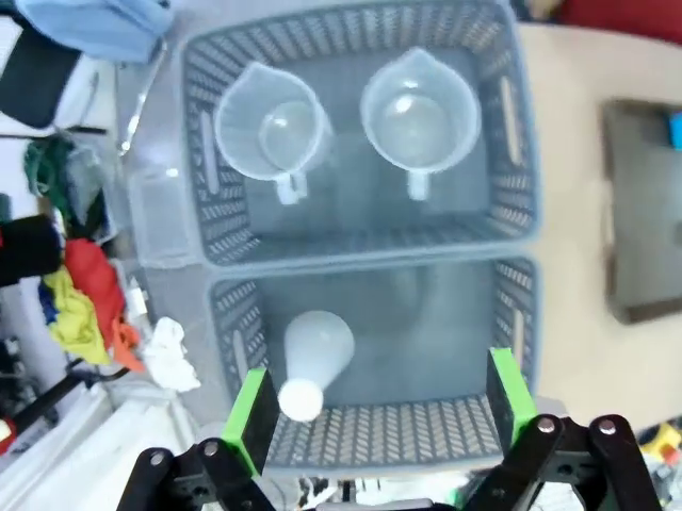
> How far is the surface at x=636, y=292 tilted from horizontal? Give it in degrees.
1°.
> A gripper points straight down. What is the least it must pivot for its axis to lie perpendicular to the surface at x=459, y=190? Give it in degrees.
1°.
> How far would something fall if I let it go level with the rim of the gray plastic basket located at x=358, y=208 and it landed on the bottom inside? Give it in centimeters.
12.3 cm.
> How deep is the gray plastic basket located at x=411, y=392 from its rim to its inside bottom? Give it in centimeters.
11.7 cm.
